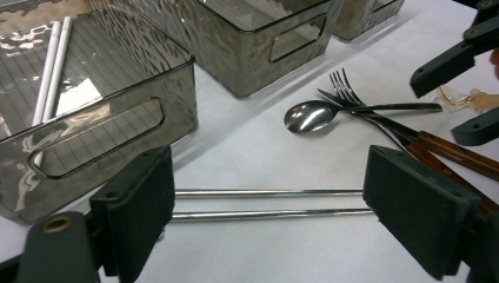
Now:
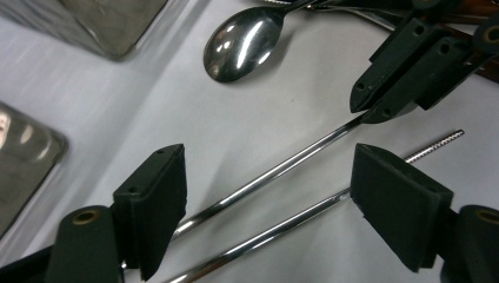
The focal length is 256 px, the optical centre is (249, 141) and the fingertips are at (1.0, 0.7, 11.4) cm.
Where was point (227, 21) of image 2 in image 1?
[304, 102]
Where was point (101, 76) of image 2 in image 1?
[226, 102]
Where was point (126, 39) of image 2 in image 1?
[247, 90]
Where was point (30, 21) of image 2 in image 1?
[203, 64]
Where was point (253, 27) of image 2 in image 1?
[318, 110]
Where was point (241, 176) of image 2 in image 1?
[283, 181]
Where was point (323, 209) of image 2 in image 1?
[337, 212]
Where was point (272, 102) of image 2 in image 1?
[315, 151]
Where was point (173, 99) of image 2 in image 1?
[261, 128]
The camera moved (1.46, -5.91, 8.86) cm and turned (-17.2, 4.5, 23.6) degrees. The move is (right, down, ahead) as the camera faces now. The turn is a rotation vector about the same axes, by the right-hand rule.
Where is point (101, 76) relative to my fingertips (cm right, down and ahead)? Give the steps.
In image 1: (226, 102)
Lens distortion: small
With the camera's turn undone = (226, 102) rotated by (17.2, -4.5, -23.6) degrees = (171, 37)
Parallax in x = 171 − 101 = 70 px
Pixels from centre = 171 − 249 = -78 px
Depth = (focal length × move right − pixels from centre × move ahead) ÷ parallax = (256 × 1.46 − (-78) × 8.86) ÷ 70 = (373.76 − (-691.08)) ÷ 70 = 1064.84 ÷ 70 = 15.2 cm
Right of the camera = (x − centre x) × depth ÷ focal length = (101 − 249) × 15.2 ÷ 256 = -8.8 cm
Down from the camera = (y − centre y) × depth ÷ focal length = (76 − 141) × 15.2 ÷ 256 = -3.9 cm
From the fingertips = (right, down, depth) − fingertips = (-8.8, -3.9, 15.2) − (1.0, 0.7, 11.4) = (-9.8, -4.6, 3.8) cm
Between the fingers? no
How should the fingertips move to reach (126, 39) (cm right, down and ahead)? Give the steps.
In image 1: (247, 90)
Lens distortion: small
With the camera's turn undone = (247, 90) rotated by (17.2, -4.5, -23.6) degrees = (186, 14)
Parallax in x = 186 − 126 = 60 px
Pixels from centre = 186 − 249 = -63 px
Depth = (focal length × move right − pixels from centre × move ahead) ÷ parallax = (256 × 1.46 − (-63) × 8.86) ÷ 60 = (373.76 − (-558.18)) ÷ 60 = 931.94 ÷ 60 = 15.5 cm
Right of the camera = (x − centre x) × depth ÷ focal length = (126 − 249) × 15.5 ÷ 256 = -7.4 cm
Down from the camera = (y − centre y) × depth ÷ focal length = (39 − 141) × 15.5 ÷ 256 = -6.2 cm
From the fingertips = (right, down, depth) − fingertips = (-7.4, -6.2, 15.5) − (1.0, 0.7, 11.4) = (-8.4, -6.9, 4.1) cm
Between the fingers? no
